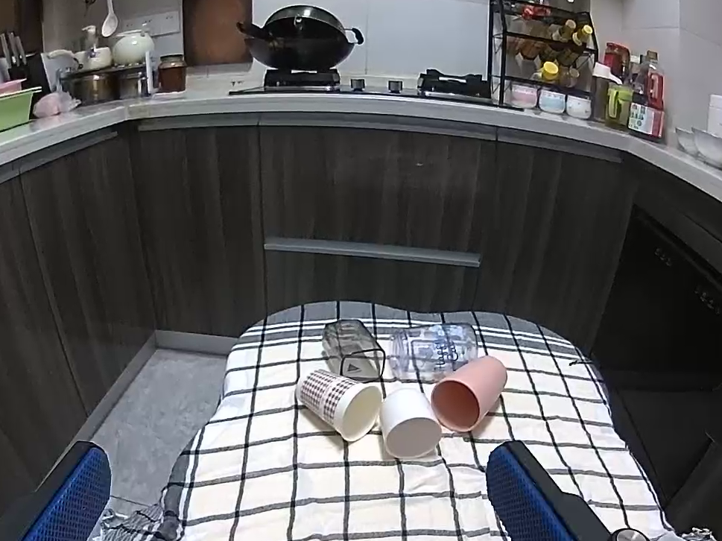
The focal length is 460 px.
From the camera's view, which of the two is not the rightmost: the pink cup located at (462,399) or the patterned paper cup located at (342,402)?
the patterned paper cup
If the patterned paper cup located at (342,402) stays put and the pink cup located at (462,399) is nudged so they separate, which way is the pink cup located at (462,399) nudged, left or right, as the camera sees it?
right
